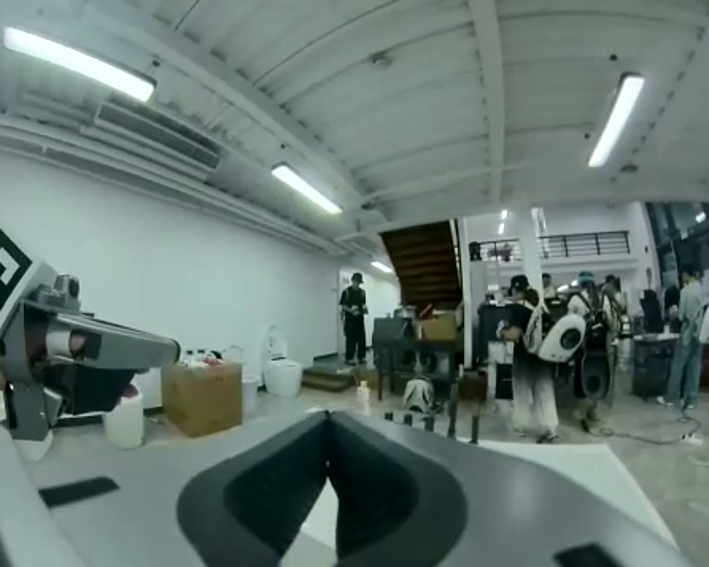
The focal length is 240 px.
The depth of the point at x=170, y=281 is 2.38 m.
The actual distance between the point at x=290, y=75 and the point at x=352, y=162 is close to 1.32 m.
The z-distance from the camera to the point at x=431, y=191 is 3.39 m.
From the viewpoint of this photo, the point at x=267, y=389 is 3.33 m away.
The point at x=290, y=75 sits 1.53 m from the camera.
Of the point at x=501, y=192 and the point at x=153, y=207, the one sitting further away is the point at x=501, y=192.
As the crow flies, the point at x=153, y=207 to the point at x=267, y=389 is 2.98 m.
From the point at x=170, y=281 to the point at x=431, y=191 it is 3.71 m.
